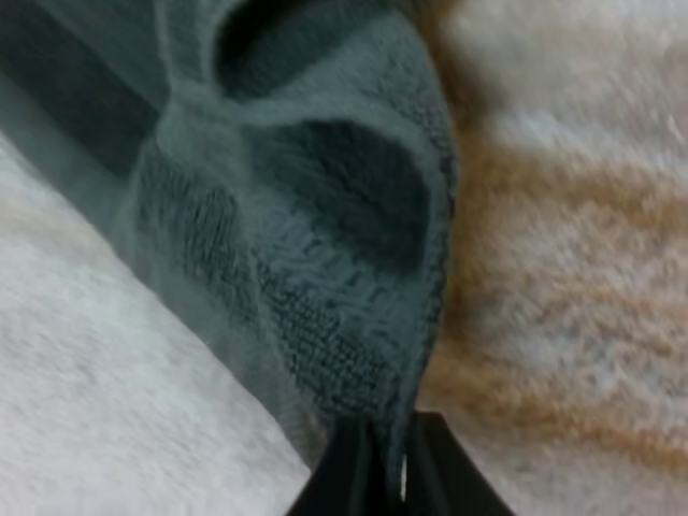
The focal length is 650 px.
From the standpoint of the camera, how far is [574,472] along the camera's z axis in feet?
0.74

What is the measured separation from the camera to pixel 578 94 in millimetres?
223

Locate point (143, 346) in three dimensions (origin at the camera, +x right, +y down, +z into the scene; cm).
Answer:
(-8.2, 3.1, 26.0)

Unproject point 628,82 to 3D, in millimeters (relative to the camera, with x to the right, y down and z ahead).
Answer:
(92, -62, 219)

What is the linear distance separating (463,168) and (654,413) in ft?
0.34

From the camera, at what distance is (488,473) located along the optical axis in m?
0.23

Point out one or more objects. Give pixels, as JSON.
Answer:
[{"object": "towel", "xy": [302, 215]}]

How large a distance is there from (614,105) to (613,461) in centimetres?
11.9

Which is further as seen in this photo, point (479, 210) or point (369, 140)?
point (479, 210)

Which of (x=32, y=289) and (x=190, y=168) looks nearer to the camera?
(x=190, y=168)

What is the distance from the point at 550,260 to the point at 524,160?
3.6 cm

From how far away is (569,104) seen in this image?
224 mm

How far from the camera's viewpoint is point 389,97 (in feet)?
0.46

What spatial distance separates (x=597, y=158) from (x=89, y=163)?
16.1 centimetres

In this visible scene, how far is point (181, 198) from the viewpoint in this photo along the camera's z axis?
0.576ft

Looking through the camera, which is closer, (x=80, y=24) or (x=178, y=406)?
(x=80, y=24)

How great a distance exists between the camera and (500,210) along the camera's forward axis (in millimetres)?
228

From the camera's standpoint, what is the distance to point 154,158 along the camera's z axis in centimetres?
18.0
